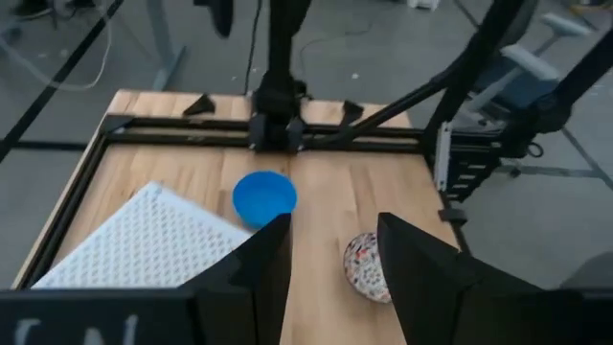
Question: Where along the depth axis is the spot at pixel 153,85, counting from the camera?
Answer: about 206.1 centimetres

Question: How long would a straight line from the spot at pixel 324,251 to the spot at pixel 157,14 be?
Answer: about 211.2 centimetres

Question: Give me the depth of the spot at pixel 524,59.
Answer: about 132.0 centimetres

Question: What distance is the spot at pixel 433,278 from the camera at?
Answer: about 6.9 centimetres

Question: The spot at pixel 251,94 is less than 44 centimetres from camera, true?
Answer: nope

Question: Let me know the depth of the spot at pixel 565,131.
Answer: about 236.2 centimetres

